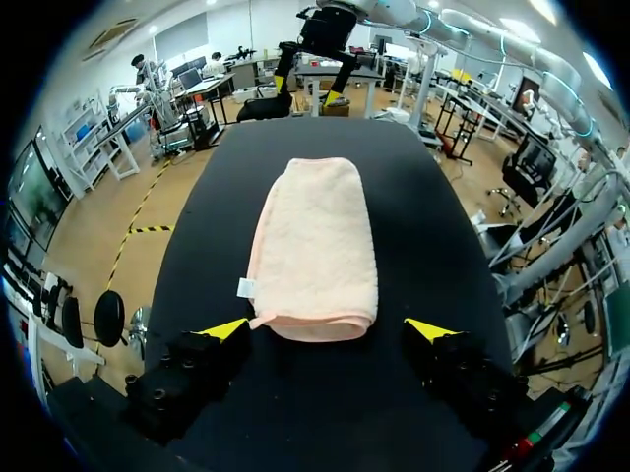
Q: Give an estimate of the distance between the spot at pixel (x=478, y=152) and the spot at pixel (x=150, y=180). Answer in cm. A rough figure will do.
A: Around 403 cm
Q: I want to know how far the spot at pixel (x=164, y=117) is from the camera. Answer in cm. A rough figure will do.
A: Around 144 cm
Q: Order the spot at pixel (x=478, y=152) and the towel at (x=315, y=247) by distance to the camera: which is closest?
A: The towel at (x=315, y=247)
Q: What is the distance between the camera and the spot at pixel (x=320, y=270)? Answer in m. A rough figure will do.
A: Around 0.29 m
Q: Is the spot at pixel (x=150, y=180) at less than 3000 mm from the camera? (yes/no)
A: Yes
